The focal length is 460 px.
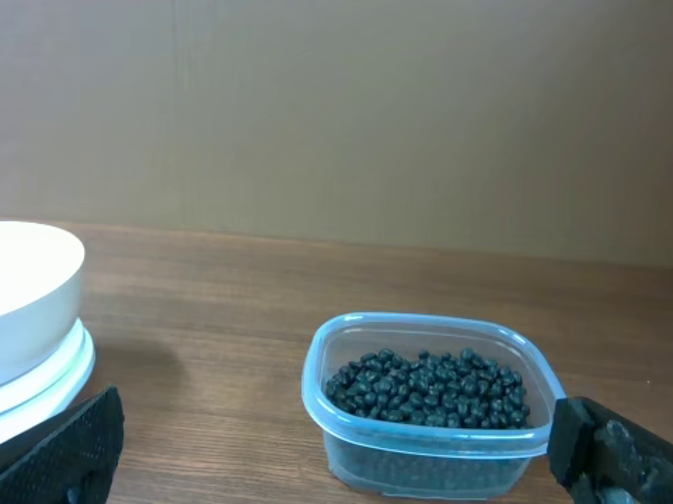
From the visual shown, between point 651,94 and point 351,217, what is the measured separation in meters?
0.400

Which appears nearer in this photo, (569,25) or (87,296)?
(87,296)

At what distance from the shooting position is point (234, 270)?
54.6 cm

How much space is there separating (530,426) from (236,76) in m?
0.489

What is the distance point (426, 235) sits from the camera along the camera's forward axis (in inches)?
24.94

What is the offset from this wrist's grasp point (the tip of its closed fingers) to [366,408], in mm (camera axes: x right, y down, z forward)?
(18, 65, 194)

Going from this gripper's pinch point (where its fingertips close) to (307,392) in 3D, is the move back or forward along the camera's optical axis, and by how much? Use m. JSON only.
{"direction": "forward", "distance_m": 0.174}

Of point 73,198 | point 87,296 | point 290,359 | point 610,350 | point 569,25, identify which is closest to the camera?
point 290,359

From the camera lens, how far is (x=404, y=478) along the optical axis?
0.863 feet

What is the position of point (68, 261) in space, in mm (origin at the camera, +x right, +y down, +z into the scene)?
(-207, 7, 353)

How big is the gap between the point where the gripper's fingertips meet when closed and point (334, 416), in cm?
16.5

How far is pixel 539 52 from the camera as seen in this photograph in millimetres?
528

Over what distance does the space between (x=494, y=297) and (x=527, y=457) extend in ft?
0.993

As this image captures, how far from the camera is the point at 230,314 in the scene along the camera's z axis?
0.465 meters

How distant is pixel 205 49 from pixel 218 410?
42.1 cm

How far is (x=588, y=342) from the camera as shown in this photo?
17.99 inches

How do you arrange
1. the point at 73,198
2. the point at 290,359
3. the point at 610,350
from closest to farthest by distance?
the point at 290,359 < the point at 610,350 < the point at 73,198

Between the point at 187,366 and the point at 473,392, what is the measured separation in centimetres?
23.6

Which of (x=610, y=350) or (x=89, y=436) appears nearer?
(x=89, y=436)

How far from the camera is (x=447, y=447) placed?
0.789 ft

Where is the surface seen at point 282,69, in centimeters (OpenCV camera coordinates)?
(-6.5, -22.2, 55.0)

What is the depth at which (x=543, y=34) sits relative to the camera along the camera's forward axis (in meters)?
0.520

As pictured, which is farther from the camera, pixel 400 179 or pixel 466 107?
pixel 400 179

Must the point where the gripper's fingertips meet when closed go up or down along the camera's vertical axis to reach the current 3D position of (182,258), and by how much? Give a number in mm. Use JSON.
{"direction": "up", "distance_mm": 27}

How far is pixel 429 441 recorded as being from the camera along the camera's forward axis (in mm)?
240

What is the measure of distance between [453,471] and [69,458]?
0.229 meters

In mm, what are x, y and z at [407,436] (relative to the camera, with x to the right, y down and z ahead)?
(38, 98, 241)
